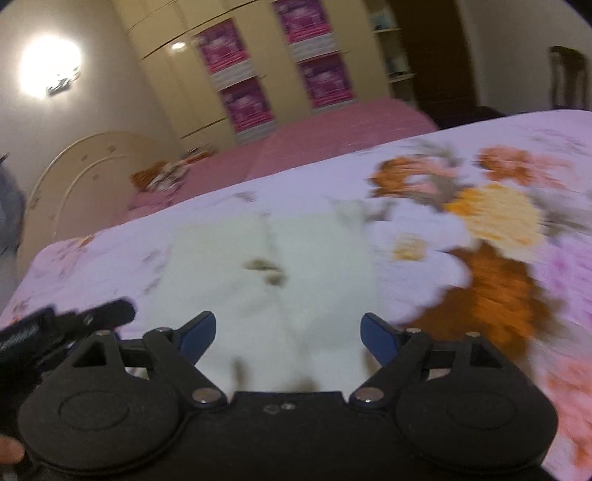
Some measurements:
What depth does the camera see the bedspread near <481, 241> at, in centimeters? 21.1
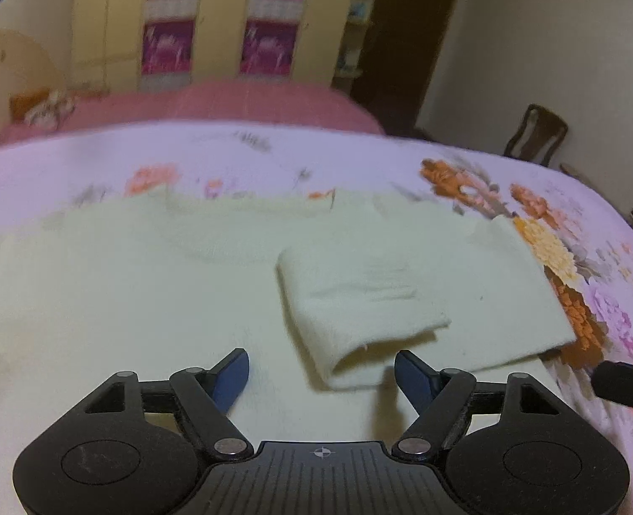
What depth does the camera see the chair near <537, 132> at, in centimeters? 177.9
